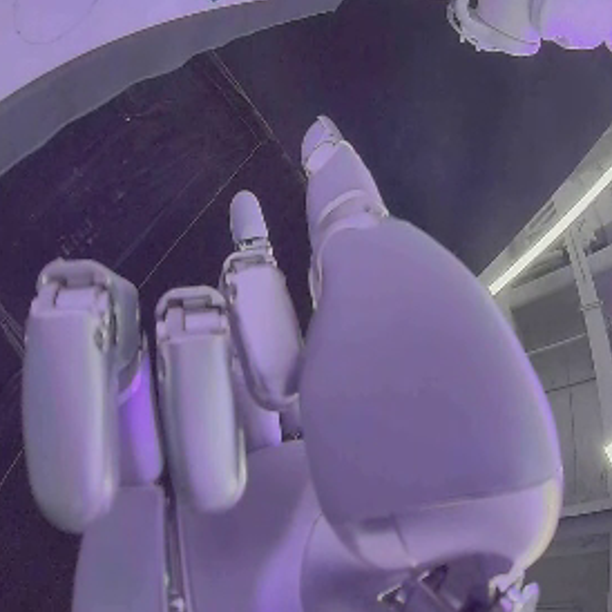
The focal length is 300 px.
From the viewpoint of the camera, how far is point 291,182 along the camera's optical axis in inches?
38.18

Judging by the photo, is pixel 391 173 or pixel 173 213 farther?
pixel 391 173

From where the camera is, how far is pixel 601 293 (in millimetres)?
2000

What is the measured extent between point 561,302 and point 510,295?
0.519 meters

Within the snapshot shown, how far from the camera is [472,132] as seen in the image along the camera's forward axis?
0.951 m

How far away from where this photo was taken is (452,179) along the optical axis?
1061 millimetres

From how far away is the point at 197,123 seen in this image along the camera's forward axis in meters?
0.754

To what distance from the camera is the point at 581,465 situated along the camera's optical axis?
1810mm

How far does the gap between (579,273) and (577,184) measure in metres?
0.742

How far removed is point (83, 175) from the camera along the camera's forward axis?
56.6 cm

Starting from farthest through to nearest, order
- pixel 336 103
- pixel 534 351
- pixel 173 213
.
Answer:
pixel 534 351, pixel 336 103, pixel 173 213

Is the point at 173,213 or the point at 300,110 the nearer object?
the point at 173,213

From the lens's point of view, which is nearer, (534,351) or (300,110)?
(300,110)

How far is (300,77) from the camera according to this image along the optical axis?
86.8cm

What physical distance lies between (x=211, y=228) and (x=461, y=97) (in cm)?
93.5

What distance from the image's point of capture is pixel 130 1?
0.160 meters

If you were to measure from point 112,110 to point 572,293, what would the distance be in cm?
335.1

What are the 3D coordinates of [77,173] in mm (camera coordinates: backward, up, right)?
(-553, 225, -534)

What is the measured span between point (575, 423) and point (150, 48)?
10.830 feet

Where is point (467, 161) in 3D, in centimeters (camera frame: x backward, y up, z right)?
(-101.4, 44.5, 63.7)

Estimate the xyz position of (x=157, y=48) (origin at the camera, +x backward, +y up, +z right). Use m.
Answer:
(-0.244, 0.207, -0.160)

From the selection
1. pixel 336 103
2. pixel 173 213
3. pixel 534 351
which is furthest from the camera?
pixel 534 351

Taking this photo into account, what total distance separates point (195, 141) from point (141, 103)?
0.577 ft
